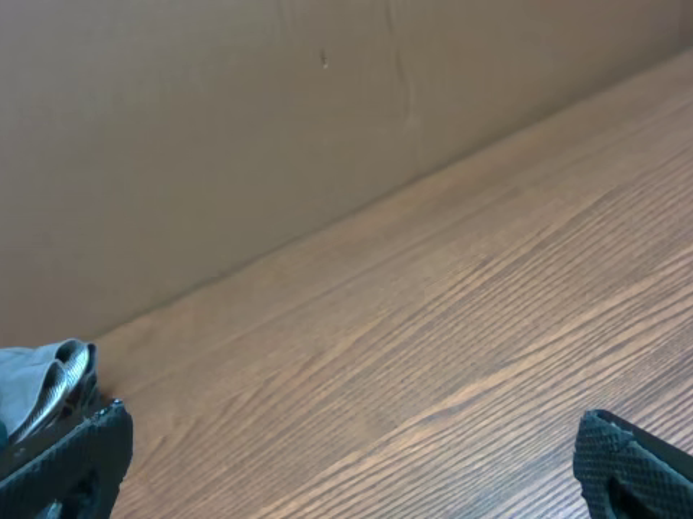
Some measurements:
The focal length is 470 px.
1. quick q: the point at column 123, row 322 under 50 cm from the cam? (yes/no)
no
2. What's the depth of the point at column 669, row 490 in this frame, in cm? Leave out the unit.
6.7
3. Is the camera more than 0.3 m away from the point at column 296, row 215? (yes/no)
yes
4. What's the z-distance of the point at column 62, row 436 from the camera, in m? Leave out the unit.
0.076
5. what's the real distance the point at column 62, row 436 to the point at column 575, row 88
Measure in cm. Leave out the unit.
84.7
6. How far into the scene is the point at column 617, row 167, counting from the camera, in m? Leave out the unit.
0.517
